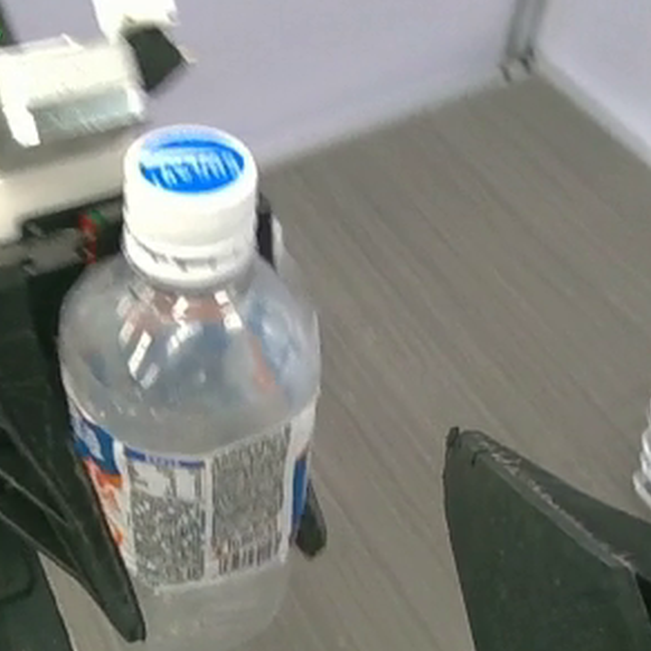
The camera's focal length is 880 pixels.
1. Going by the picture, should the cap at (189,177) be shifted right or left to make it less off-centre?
right
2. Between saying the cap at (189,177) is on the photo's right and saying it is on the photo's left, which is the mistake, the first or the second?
the first
